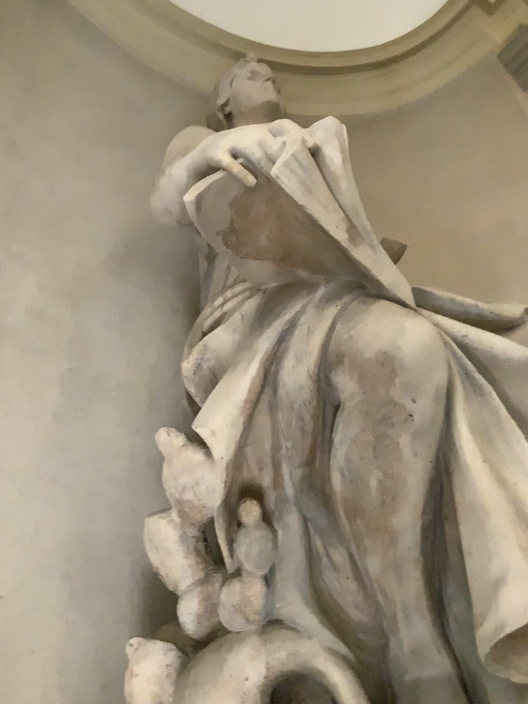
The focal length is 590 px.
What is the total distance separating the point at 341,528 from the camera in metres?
1.45

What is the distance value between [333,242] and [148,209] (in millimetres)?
1703

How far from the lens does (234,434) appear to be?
1.36 metres

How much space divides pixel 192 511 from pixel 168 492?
88mm

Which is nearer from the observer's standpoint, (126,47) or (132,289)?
(132,289)

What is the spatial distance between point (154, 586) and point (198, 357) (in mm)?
816

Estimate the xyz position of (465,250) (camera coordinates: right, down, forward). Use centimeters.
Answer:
(115, -57, 337)

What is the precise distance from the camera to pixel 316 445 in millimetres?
1438

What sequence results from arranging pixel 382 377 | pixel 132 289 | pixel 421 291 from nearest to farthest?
pixel 382 377, pixel 421 291, pixel 132 289

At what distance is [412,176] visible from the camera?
3.73 meters

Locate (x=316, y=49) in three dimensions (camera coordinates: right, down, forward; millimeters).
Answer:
(350, -2055, 4012)

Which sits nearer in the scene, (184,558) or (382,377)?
(382,377)

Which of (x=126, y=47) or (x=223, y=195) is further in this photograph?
(x=126, y=47)

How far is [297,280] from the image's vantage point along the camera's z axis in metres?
1.62

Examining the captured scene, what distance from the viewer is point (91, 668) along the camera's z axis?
5.49ft

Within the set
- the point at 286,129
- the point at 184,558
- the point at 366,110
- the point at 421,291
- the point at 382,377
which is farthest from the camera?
the point at 366,110

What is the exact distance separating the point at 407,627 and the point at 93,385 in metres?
1.31

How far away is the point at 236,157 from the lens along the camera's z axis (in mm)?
1441

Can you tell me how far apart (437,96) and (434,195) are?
844mm

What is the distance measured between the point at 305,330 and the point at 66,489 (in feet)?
3.22

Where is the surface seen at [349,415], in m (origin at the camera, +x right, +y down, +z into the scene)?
(0.19, 0.15, 1.31)

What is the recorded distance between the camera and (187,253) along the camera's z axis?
2885 millimetres

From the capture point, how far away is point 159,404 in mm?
2336
